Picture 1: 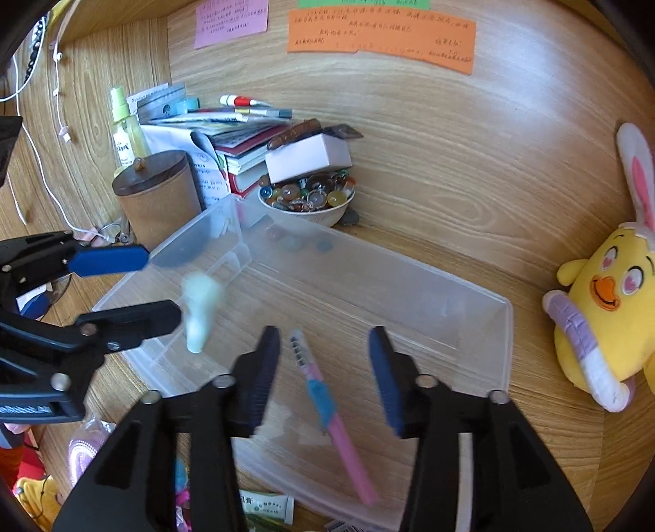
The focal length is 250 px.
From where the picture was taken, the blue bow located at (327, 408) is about 16.0 cm away.
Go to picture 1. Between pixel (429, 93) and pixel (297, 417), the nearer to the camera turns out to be pixel (297, 417).
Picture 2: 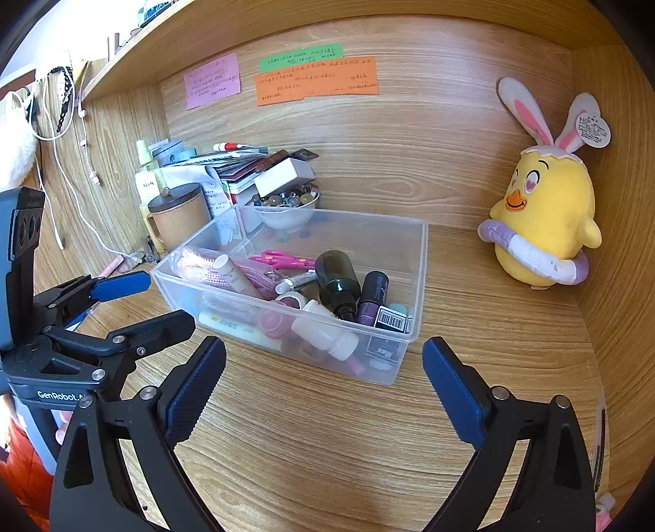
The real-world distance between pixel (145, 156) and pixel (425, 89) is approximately 43.8 cm.
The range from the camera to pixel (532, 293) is 24.2 cm.
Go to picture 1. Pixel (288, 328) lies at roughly 21.5 cm from the camera.
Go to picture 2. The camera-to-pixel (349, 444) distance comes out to 15.5 cm.
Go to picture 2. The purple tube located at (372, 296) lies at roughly 23.7 cm from the camera.
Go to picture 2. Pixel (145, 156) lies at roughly 30.5 cm from the camera.
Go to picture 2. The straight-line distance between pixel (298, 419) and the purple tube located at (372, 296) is 13.0 cm.
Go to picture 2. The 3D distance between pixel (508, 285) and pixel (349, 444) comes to 26.4 cm.
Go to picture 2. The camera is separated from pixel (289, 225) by 32.3 cm.
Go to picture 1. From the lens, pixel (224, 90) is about 28.6 cm away.
